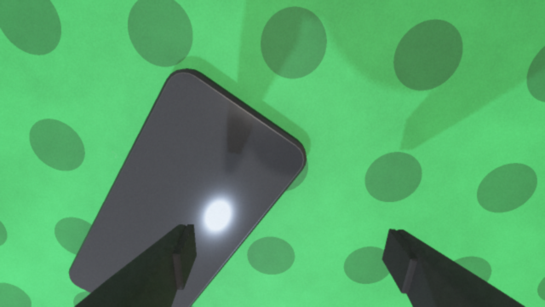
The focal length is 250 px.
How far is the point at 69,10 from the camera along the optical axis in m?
0.108

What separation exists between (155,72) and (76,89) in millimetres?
41

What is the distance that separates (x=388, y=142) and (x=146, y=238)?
14.2 centimetres

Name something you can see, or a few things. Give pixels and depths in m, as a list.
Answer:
- phone (191, 181): 0.126 m

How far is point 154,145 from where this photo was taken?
0.120 metres

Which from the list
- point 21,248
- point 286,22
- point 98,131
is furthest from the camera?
point 21,248

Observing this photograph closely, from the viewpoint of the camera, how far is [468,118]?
0.386 feet

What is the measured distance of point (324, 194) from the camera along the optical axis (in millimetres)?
135

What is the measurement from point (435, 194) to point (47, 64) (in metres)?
0.206

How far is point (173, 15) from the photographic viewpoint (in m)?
0.107

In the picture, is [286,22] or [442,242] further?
[442,242]

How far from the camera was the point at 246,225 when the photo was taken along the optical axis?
5.27 inches

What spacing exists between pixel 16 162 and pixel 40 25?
7.7 cm

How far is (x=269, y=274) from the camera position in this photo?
0.156 metres

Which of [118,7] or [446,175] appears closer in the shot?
[118,7]

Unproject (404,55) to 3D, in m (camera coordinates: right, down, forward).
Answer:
(0.059, -0.044, 0.109)

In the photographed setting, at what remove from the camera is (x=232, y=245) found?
139 millimetres

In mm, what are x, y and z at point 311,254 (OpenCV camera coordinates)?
(24, 61, 149)
